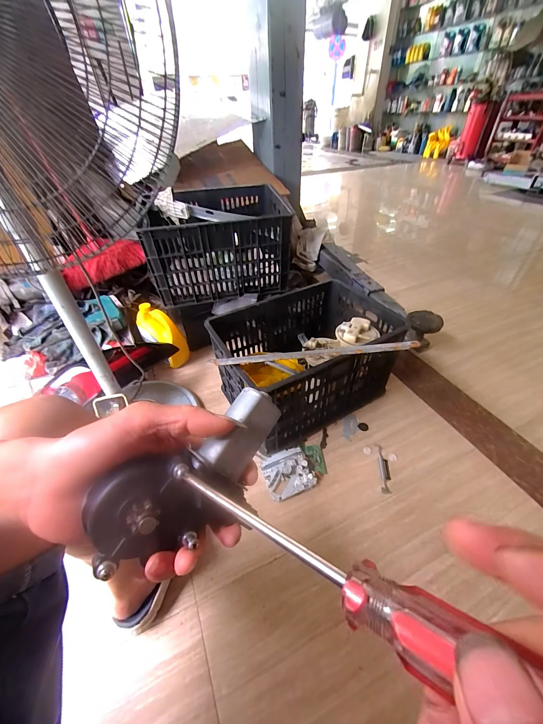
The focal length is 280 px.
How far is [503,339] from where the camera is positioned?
113.7cm

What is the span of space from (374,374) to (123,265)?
1.082 meters

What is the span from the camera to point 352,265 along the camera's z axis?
4.663 ft

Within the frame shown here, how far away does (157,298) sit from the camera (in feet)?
4.186

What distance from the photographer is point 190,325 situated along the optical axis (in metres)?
1.077

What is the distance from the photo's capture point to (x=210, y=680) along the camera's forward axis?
482 mm

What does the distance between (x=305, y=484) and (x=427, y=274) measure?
142.0 centimetres

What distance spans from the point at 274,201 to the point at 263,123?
2.033ft

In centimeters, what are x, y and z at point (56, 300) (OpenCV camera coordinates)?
(-41.6, -11.9, 53.7)

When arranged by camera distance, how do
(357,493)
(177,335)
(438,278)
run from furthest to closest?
(438,278), (177,335), (357,493)

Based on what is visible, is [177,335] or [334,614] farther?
[177,335]

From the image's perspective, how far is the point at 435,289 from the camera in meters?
1.456

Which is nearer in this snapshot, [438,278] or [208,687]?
[208,687]

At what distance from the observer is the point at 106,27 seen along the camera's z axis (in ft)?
0.810

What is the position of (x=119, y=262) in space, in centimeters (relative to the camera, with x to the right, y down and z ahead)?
(-63.4, -41.5, 115.8)

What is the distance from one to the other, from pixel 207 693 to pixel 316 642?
20.1cm

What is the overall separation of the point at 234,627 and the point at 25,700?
0.370 metres

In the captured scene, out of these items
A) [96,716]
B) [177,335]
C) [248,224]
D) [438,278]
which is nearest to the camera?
[96,716]

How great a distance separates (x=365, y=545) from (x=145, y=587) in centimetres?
44.3

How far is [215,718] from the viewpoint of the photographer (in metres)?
0.453

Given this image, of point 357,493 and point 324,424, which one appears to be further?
point 324,424

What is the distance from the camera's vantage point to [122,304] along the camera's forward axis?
1136 millimetres

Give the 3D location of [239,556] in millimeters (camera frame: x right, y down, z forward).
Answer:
(-70, 427, 611)
